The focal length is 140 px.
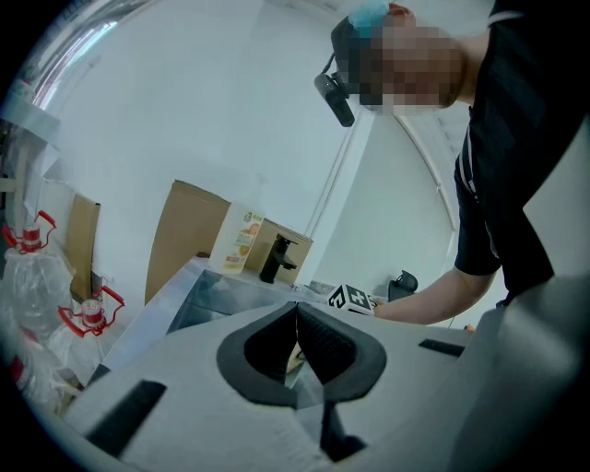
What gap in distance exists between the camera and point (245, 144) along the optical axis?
481mm

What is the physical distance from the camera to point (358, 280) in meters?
1.11

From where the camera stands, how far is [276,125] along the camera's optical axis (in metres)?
0.51

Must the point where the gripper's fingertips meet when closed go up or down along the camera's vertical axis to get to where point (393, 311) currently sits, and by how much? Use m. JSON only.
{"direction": "down", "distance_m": 0.098}

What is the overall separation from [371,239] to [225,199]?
1132 mm

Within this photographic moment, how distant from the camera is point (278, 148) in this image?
1.750 feet

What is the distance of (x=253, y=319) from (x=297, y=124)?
2.401 ft

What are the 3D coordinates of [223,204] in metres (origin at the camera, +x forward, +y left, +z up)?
(0.468, 0.261, 0.111)

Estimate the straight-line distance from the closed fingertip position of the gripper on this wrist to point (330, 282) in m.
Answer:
0.97

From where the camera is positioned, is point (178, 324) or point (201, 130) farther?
point (201, 130)

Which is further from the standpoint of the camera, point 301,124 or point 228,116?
point 301,124

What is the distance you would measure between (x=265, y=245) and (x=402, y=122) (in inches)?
80.91

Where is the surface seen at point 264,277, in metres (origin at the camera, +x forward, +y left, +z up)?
(0.459, 0.107, -0.149)

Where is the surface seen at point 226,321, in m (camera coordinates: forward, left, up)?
(0.072, 0.042, -0.053)

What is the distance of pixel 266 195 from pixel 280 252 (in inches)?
9.62

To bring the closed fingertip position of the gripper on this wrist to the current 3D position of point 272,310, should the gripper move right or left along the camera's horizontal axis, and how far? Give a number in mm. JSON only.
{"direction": "left", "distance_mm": 24}

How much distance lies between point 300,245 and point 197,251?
0.41 meters

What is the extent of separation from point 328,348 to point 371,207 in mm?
1218

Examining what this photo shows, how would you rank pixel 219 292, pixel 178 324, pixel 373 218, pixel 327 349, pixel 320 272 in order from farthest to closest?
pixel 373 218, pixel 320 272, pixel 219 292, pixel 178 324, pixel 327 349

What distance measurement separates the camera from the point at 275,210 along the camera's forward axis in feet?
1.85

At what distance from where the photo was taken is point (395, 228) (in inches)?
49.12

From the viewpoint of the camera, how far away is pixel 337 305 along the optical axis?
236 millimetres

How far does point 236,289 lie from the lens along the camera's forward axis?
0.39 meters

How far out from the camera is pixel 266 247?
1.773 feet

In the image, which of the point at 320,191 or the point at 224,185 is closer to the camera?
the point at 224,185

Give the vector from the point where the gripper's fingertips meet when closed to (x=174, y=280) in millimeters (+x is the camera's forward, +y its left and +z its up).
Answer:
(121, 262, -44)

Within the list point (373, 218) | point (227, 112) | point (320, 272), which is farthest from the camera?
point (373, 218)
